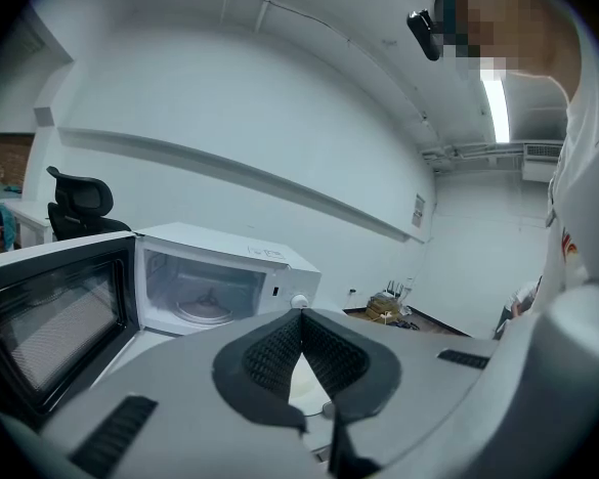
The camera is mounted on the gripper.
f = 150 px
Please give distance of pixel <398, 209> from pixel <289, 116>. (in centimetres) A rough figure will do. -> 191 centimetres
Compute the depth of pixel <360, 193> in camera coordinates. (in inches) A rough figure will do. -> 66 inches
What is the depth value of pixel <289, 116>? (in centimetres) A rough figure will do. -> 119 centimetres
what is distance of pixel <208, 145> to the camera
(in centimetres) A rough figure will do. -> 98 centimetres
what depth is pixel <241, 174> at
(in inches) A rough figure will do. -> 50 inches
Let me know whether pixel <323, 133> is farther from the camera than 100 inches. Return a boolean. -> False
